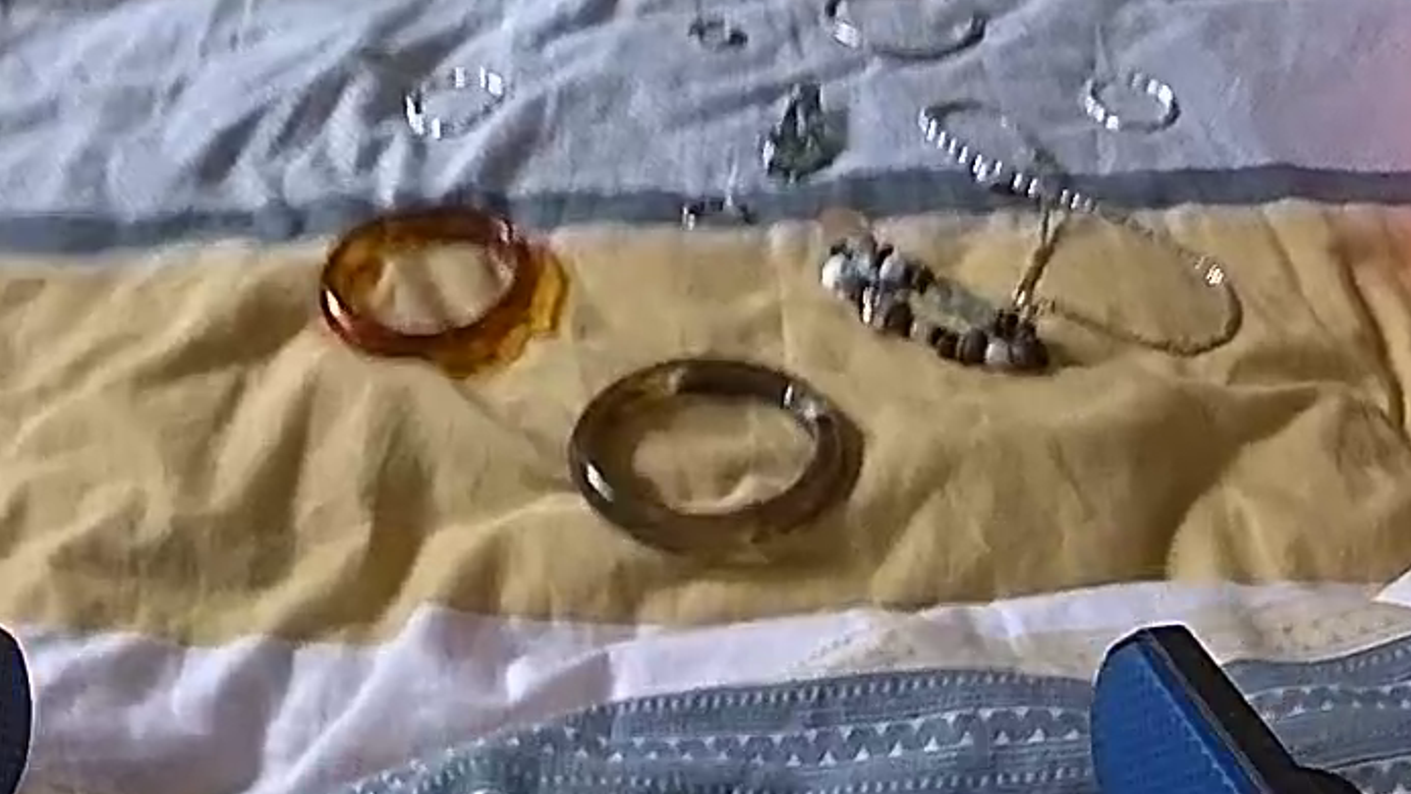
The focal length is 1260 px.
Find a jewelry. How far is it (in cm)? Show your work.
Position in the image: (607, 426)
Edges: (569, 456), (860, 456)
Size in pixels = 860 - 569 = 291 px
Physical size ~ 8.2 cm
Distance from the camera = focal length * physical size / size in pixels = 1260 * 8.2 / 291 = 35.5 cm
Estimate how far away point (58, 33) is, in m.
0.616
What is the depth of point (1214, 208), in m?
0.427
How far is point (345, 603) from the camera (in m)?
0.343
